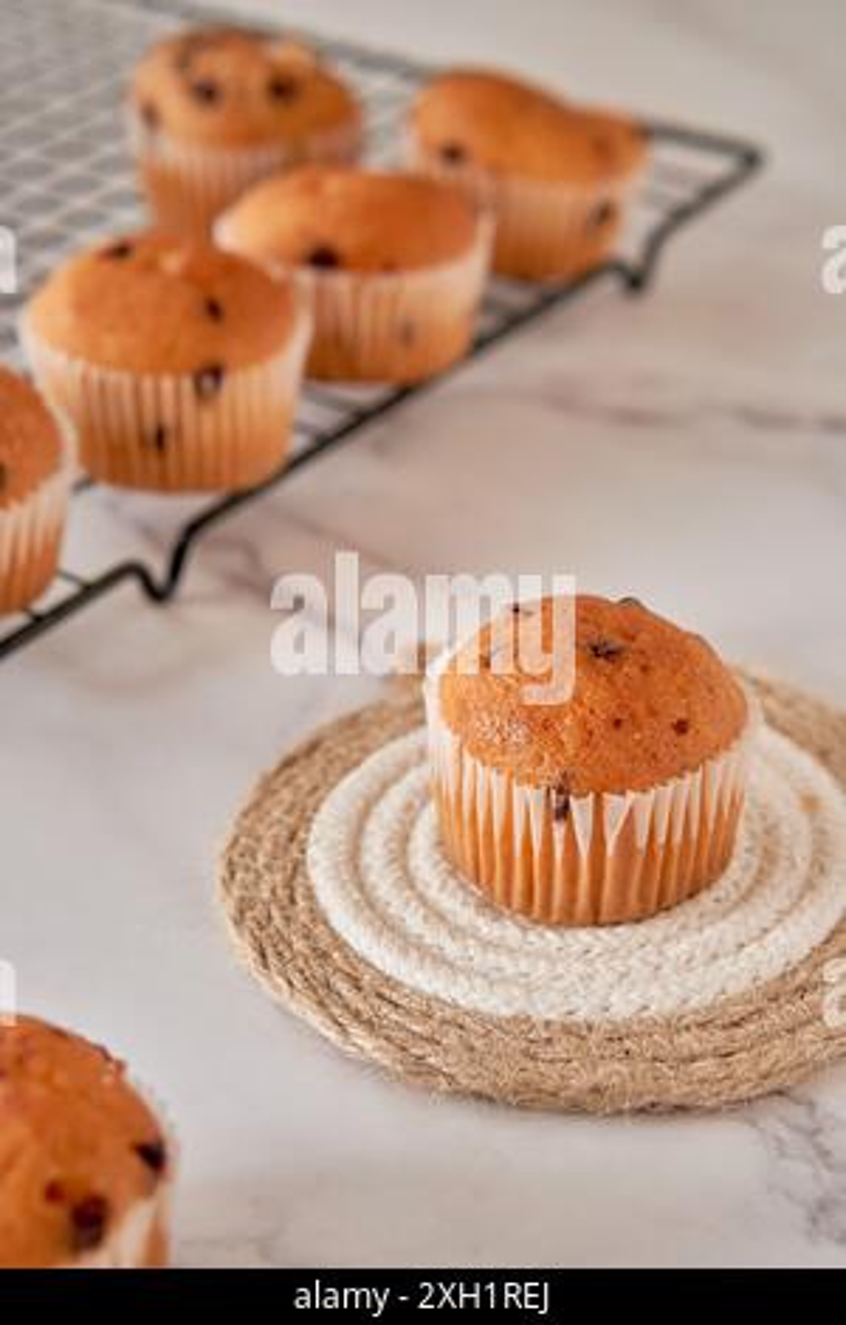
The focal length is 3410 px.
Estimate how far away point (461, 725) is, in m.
0.710
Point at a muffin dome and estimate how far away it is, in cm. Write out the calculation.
Position in the image: (607, 709)
Endpoints: (441, 700), (745, 703)
Size in pixels = √((745 - 441)² + (703 - 700)²) = 304 px
Actual size ≈ 6.3 cm
Distance from the camera = focal length × actual size / size in pixels = 3410 × 6.3 / 304 = 70.7 cm
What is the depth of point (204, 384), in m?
0.841
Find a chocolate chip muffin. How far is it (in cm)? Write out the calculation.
Position in the image: (587, 759)
Endpoints: (489, 624), (686, 897)
Size in pixels = √((686 - 489)² + (897 - 624)²) = 337 px
Actual size ≈ 7.0 cm
Distance from the camera = focal length × actual size / size in pixels = 3410 × 7.0 / 337 = 70.8 cm
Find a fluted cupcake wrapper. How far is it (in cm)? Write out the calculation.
Position in the image: (585, 833)
Endpoints: (438, 816), (731, 847)
Size in pixels = √((731 - 438)² + (847 - 816)²) = 295 px
Actual size ≈ 6.1 cm
Distance from the camera = focal length × actual size / size in pixels = 3410 × 6.1 / 295 = 70.5 cm
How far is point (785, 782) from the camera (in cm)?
75.9
